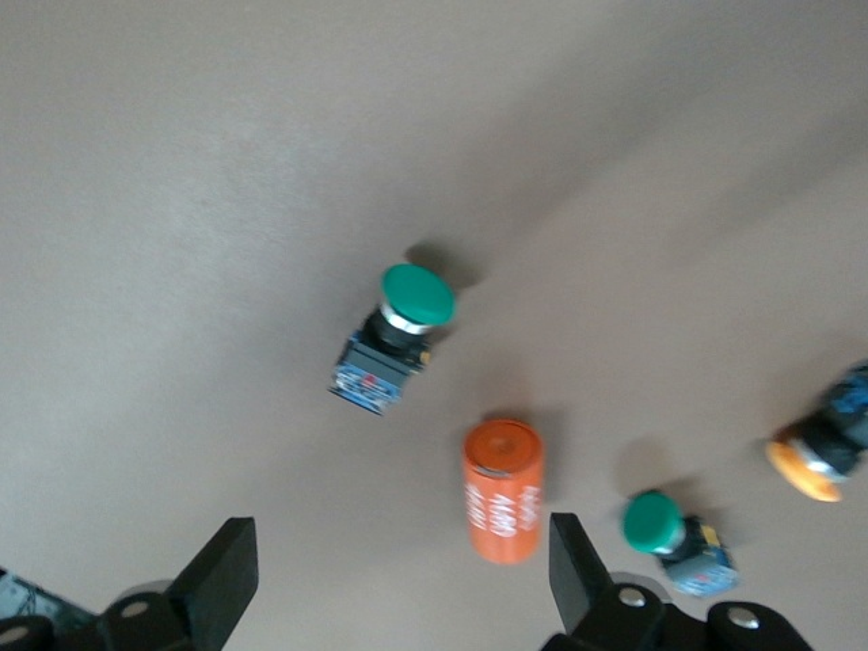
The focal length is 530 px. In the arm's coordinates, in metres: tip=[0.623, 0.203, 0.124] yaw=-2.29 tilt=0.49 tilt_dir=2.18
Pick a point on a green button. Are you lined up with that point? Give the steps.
Green button: at (421, 297)
Going straight down, the gripper lands at: (450, 309)
Offset right in the picture ≈ -0.011 m
Offset up in the picture ≈ 0.021 m
Picture right, in the arm's axes = (cos(yaw), sin(yaw)) = (cos(-2.29), sin(-2.29)) = (-0.659, -0.752)
Picture up, in the arm's axes = (-sin(yaw), cos(yaw)) = (0.752, -0.659)
Move = offset right × picture right + offset up × picture up = -0.011 × (-0.659, -0.752) + 0.021 × (0.752, -0.659) = (0.023, -0.006) m
Goal = tip + move = (0.623, 0.203) + (0.023, -0.006) = (0.646, 0.197) m
Distance to move = √(0.023² + (-0.006)²) = 0.024 m
Lined up (within 0.02 m)? 0.024 ≥ 0.02, so no
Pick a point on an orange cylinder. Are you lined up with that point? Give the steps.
Orange cylinder: at (502, 450)
Going straight down, the gripper lands at: (450, 309)
Offset right in the picture ≈ 0.031 m
Offset up in the picture ≈ -0.075 m
Picture right, in the arm's axes = (cos(yaw), sin(yaw)) = (cos(-2.29), sin(-2.29)) = (-0.659, -0.752)
Picture up, in the arm's axes = (-sin(yaw), cos(yaw)) = (0.752, -0.659)
Move = offset right × picture right + offset up × picture up = 0.031 × (-0.659, -0.752) + (-0.075) × (0.752, -0.659) = (-0.077, 0.026) m
Goal = tip + move = (0.623, 0.203) + (-0.077, 0.026) = (0.546, 0.229) m
Distance to move = √((-0.077)² + 0.026²) = 0.081 m
Lined up (within 0.02 m)? 0.081 ≥ 0.02, so no
